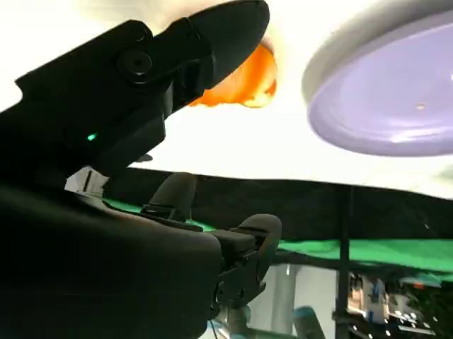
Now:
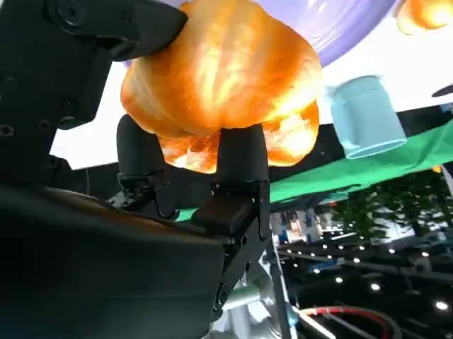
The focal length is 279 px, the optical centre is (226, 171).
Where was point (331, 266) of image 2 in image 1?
out of view
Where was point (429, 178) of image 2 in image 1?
out of view
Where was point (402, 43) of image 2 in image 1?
out of view
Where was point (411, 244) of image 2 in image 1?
out of view
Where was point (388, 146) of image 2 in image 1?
out of view
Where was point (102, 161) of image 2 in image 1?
[221, 172]
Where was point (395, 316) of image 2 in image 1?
out of view
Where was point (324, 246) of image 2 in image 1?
[387, 333]
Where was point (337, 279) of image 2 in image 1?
out of view
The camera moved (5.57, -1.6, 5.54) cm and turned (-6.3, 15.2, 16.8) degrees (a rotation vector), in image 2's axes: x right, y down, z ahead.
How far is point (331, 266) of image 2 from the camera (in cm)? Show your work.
In image 1: out of view, so can't triangulate
Estimated depth ~ 517.5 cm
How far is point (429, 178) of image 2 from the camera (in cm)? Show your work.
In image 1: out of view, so can't triangulate
Estimated depth ~ 340.3 cm
